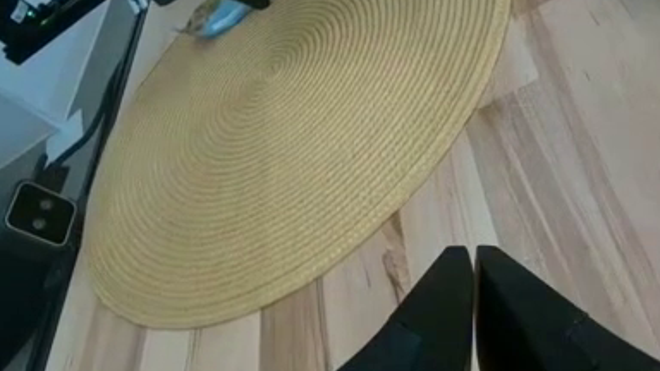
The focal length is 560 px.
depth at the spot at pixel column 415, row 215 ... 0.27 m
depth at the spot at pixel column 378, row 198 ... 0.29 m
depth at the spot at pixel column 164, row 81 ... 0.52 m
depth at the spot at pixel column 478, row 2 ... 0.32 m
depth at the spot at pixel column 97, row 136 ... 0.54 m
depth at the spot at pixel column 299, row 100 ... 0.38 m
